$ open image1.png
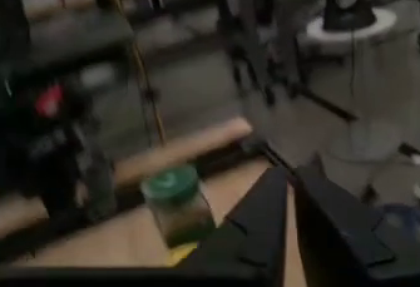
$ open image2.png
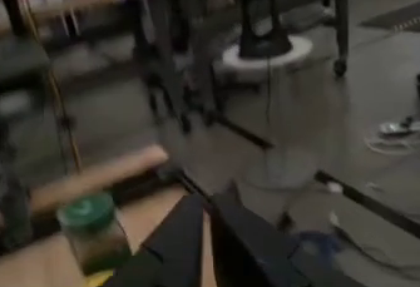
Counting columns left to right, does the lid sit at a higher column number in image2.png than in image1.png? no
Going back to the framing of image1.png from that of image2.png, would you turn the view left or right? left
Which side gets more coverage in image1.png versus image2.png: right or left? left
